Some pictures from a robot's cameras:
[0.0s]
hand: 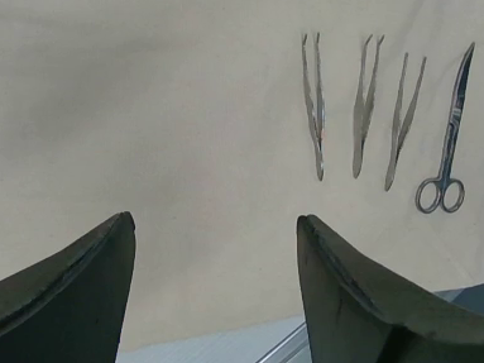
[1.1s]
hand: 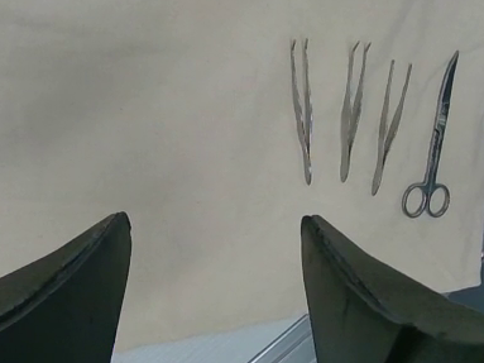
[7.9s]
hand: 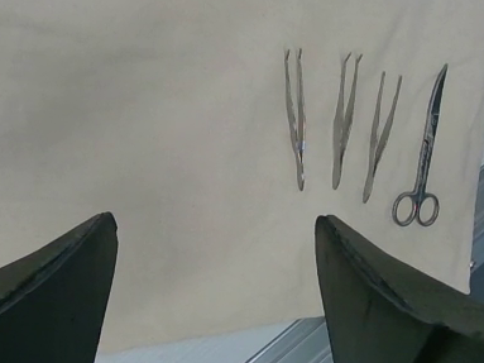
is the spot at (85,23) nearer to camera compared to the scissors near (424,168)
yes
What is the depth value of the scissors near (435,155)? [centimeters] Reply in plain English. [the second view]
Estimated at 40.6 cm.
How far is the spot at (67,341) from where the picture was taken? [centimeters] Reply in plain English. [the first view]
Roughly 9.0 cm.
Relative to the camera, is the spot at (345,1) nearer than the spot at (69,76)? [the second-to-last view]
no
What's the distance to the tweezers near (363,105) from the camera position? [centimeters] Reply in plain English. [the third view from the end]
Depth: 35.2 cm.
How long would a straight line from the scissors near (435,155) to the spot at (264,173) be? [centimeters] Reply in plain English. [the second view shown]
Just about 15.7 cm.
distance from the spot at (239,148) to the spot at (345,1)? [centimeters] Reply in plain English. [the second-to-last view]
They're about 12.5 cm apart.
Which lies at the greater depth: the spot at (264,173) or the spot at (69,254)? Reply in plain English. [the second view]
Farther: the spot at (264,173)
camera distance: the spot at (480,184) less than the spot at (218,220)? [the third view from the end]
no
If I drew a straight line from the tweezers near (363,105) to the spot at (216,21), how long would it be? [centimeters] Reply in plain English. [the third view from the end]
Around 12.3 cm.
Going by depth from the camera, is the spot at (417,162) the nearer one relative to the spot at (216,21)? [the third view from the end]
no
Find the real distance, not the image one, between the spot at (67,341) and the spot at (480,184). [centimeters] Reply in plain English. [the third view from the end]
roughly 40.7 cm
